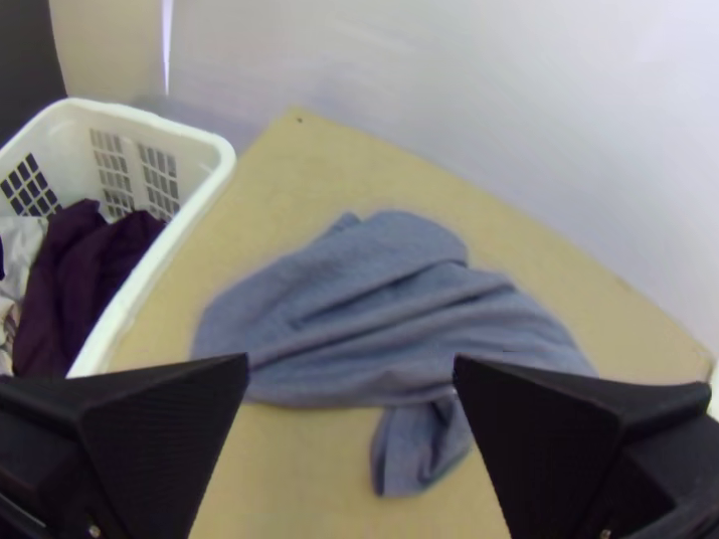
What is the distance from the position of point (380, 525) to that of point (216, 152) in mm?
406

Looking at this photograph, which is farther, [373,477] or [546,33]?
[546,33]

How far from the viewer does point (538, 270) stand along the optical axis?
1.334 feet

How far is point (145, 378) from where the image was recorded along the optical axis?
59 millimetres

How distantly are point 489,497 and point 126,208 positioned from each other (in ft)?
2.161

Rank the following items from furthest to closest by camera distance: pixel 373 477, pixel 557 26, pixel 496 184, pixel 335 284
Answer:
pixel 496 184
pixel 557 26
pixel 335 284
pixel 373 477

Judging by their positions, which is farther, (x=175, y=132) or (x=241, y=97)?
(x=241, y=97)

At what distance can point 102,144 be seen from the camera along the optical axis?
15.87 inches

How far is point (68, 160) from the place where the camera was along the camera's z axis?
1.358ft

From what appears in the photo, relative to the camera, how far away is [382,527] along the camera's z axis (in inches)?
8.43

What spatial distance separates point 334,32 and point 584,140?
429mm

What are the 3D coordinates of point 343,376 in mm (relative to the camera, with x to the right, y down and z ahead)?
(-12, 80, 251)

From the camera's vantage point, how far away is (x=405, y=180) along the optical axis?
423mm

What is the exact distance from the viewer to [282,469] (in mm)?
223

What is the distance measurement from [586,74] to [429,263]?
39.1cm

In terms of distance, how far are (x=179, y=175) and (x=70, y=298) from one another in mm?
213

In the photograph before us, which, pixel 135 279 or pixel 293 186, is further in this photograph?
pixel 293 186

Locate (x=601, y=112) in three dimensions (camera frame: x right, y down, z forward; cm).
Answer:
(36.9, -24.0, 39.1)

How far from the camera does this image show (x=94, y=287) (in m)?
0.322

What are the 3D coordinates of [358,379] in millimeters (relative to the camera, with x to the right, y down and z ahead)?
(0, 82, 249)

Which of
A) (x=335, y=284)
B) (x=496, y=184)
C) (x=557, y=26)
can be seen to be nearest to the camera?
(x=335, y=284)

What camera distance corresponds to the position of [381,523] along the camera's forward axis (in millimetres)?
216

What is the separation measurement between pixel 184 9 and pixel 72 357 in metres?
0.631
